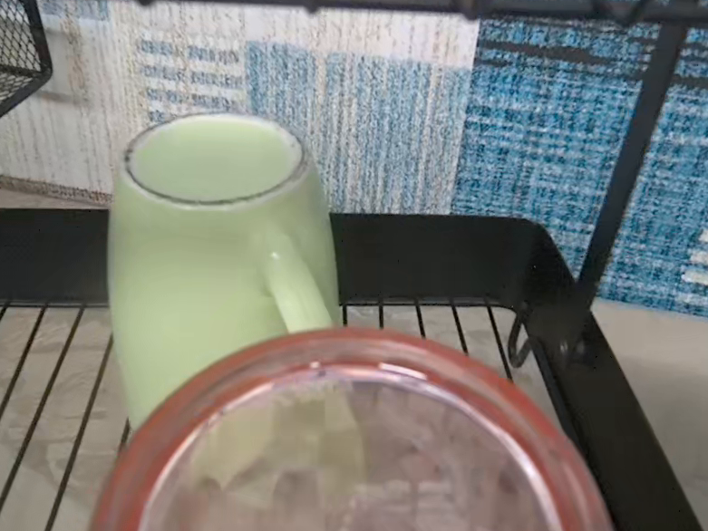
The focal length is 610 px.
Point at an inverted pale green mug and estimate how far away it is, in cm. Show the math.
Position in the image: (200, 275)
Edge pixels: (107, 277), (333, 247)
Size in pixels = √((333 − 107)² + (277 − 247)²) = 228 px
Actual size ≈ 7.6 cm
Depth = focal length × actual size / size in pixels = 610 × 7.6 / 228 = 20.3 cm
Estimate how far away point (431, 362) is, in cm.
9.5
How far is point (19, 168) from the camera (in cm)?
42.9
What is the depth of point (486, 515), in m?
0.086
